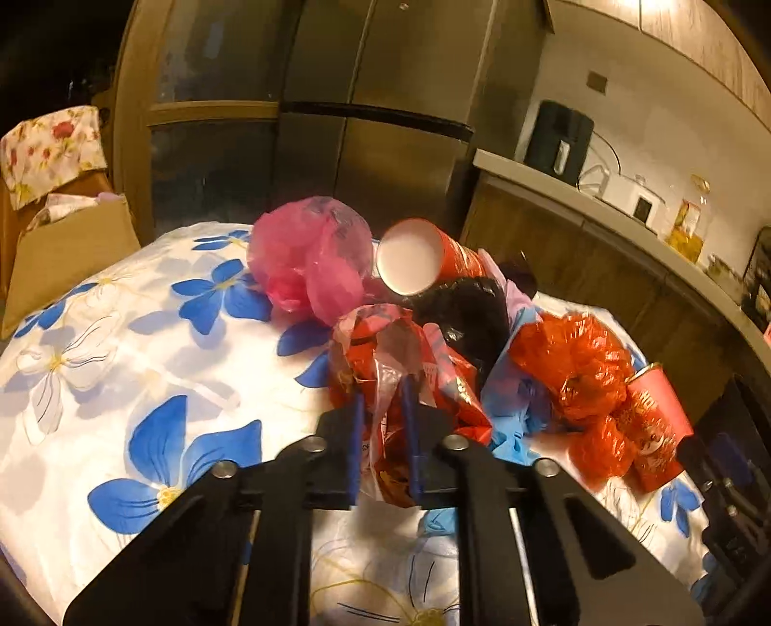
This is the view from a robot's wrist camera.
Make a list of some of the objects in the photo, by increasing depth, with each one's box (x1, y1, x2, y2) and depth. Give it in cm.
red plastic bag: [330, 304, 492, 507]; 12.3 cm
red plastic bag: [568, 416, 636, 487]; 13.2 cm
red plastic bag: [508, 313, 634, 423]; 14.1 cm
pink plastic bag: [248, 196, 373, 326]; 15.0 cm
black plastic bag: [403, 277, 509, 392]; 16.2 cm
red paper cup: [376, 218, 485, 296]; 19.6 cm
black air fryer: [524, 101, 594, 186]; 76.3 cm

